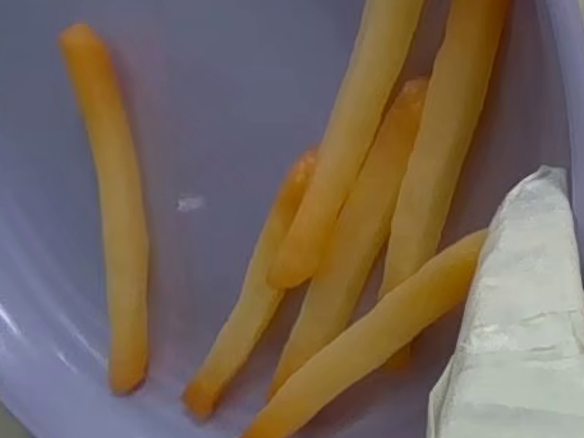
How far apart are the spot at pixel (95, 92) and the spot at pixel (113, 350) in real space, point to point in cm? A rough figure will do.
7
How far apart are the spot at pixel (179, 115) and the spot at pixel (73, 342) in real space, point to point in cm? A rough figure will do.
8
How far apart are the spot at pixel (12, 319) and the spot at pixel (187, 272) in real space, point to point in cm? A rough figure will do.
5
